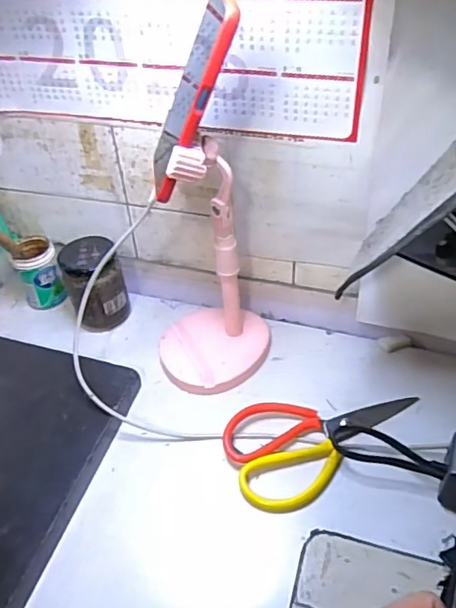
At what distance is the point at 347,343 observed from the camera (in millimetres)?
626

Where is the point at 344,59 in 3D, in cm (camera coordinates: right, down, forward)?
(9.9, -20.7, 45.4)

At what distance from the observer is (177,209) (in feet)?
2.058

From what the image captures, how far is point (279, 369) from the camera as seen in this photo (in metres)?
0.606

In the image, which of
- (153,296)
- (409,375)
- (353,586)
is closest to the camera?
(353,586)

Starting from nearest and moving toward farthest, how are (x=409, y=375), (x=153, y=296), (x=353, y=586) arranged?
(x=353, y=586) → (x=409, y=375) → (x=153, y=296)

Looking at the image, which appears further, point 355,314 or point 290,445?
point 355,314

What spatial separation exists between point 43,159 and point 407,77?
1.363 feet

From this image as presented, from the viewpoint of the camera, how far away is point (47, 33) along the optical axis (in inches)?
20.69

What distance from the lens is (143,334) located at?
669 mm

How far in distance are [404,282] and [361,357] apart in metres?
0.097

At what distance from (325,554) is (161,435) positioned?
194 mm

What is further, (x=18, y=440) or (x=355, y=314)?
(x=355, y=314)

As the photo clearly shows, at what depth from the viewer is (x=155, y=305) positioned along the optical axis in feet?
2.290

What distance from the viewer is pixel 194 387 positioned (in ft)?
1.921

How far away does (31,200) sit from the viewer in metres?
0.693

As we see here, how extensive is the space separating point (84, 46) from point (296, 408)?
416 mm

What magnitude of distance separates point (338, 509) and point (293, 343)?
0.657ft

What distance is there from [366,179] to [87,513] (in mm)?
409

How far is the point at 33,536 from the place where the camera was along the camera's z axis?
46.2cm

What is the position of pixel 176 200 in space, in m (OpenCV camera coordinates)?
(-0.060, -0.120, 0.621)

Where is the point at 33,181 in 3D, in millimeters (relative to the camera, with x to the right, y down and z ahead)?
(-240, -151, 665)

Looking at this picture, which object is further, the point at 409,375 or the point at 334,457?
the point at 409,375
